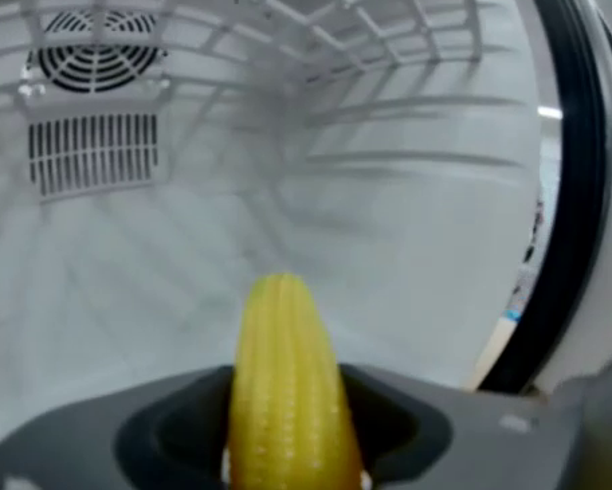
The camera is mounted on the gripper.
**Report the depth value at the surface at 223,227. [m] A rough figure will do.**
0.16 meters

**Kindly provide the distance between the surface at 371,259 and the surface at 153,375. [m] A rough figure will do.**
0.21 meters

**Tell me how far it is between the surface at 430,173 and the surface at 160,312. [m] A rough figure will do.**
0.22 meters

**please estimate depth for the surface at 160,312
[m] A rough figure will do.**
0.13 meters

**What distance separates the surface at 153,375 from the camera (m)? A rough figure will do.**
0.12 meters

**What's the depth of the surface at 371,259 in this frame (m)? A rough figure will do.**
0.17 meters

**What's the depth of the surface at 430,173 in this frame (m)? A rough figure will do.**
0.13 meters

